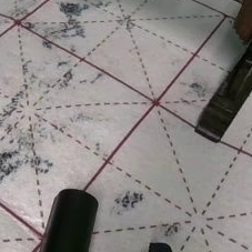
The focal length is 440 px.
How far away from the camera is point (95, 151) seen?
22.2cm

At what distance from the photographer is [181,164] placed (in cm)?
22.7

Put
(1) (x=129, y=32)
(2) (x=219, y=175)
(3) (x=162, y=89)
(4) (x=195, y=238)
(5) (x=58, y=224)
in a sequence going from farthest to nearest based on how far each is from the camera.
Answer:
1. (1) (x=129, y=32)
2. (3) (x=162, y=89)
3. (2) (x=219, y=175)
4. (4) (x=195, y=238)
5. (5) (x=58, y=224)

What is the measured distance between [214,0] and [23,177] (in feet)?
0.63

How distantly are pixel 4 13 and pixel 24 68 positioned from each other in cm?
5.2

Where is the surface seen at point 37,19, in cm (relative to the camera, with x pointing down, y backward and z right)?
(-6.9, -27.6, -5.7)

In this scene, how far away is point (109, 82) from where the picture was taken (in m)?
0.25

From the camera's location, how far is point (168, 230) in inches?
8.03

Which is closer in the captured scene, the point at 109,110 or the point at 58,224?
the point at 58,224

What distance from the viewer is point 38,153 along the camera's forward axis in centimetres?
21.6

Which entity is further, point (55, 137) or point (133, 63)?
point (133, 63)

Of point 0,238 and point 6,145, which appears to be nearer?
point 0,238

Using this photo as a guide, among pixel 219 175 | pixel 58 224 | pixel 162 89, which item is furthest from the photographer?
pixel 162 89

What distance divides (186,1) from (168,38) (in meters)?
0.04

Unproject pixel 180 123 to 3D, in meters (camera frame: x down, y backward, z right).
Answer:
(-0.001, -0.243, 0.028)

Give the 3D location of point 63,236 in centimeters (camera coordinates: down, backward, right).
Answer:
(4.5, -17.7, -2.5)

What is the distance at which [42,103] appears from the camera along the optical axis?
0.23 metres

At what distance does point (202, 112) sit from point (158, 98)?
0.99 inches

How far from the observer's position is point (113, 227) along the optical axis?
200 millimetres

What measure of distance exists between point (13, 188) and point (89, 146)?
44mm

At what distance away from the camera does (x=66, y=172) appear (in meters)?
0.21

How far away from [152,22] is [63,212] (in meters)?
0.15

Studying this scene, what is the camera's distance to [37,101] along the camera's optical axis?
23.5cm
